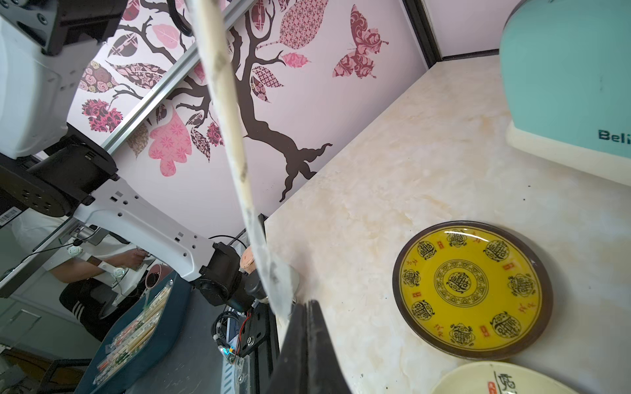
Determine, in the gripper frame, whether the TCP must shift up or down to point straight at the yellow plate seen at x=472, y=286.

Go down.

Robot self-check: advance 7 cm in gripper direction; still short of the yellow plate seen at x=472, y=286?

Yes.

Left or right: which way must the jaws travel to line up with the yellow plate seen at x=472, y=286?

Looks like right.

